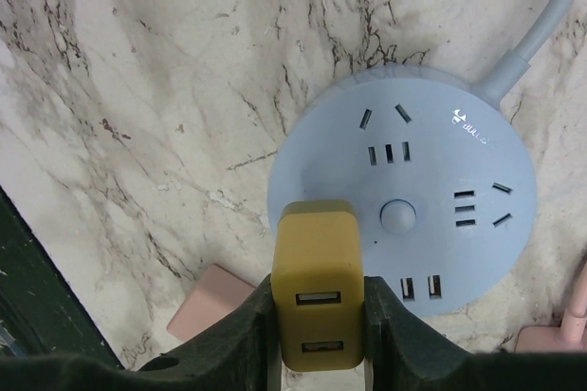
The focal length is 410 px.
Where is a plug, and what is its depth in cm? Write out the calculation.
Pixel: (318, 242)
Edges: (312, 201), (322, 370)
Size in pixels = √((322 - 312)² + (370 - 201)²) = 169 px
Real size ≈ 5.3 cm
Depth = focal length · real size / size in pixels = 410 · 5.3 / 169 = 12.9 cm
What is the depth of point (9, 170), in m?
0.205
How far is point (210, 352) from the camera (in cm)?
7.8
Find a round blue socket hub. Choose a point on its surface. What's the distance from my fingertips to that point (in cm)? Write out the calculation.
Where the fingertips would meet: at (326, 281), depth ≈ 14.9 cm
Round blue socket hub: at (402, 214), depth ≈ 16.5 cm
Ahead = object depth - fingertip depth = 16.5 - 14.9 = 1.6 cm
Right of the fingertips ≈ 3.0 cm
Down from the fingertips ≈ -2.5 cm
Straight-line distance = √(ahead² + right² + down²) = √(1.6² + 3.0² + (-2.5)²) = 4.2 cm
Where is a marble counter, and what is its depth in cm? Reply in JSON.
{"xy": [130, 142], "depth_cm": 19.2}
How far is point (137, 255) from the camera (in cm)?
22.5
